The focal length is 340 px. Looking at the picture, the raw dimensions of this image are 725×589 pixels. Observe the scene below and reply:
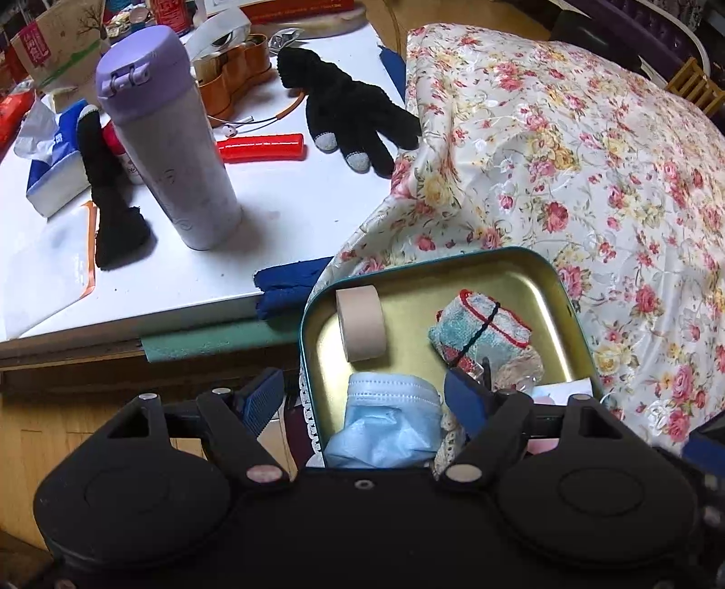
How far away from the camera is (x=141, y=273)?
0.824 feet

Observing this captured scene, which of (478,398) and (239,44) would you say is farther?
(239,44)

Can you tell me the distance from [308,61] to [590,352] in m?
0.40

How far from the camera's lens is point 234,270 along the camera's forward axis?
0.26 metres

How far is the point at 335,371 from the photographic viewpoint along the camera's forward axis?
22.4cm

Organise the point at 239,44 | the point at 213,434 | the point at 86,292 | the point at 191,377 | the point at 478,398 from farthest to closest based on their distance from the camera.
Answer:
the point at 191,377 > the point at 239,44 > the point at 86,292 > the point at 478,398 > the point at 213,434

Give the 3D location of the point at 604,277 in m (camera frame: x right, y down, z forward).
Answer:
(0.178, -0.014, 0.207)

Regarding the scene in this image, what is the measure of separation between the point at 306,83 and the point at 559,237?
31.1cm

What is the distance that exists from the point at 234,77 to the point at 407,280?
31.1 cm

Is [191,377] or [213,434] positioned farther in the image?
[191,377]

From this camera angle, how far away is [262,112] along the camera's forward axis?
13.15 inches

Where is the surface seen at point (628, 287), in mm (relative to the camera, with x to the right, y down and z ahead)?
(195, -6, 196)

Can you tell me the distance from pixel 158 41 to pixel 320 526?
0.684 ft

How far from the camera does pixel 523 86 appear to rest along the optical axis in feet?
0.87

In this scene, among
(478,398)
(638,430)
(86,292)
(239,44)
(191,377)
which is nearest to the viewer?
(478,398)

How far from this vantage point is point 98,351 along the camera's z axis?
0.28m

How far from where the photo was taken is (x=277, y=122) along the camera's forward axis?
327 millimetres

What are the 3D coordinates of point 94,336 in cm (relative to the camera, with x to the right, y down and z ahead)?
(-26.7, 4.0, 25.2)

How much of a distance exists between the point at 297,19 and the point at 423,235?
0.44 m

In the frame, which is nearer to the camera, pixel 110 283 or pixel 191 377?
pixel 110 283

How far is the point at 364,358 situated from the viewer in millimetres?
202

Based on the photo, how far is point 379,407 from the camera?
0.17 m

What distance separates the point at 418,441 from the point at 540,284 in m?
0.16
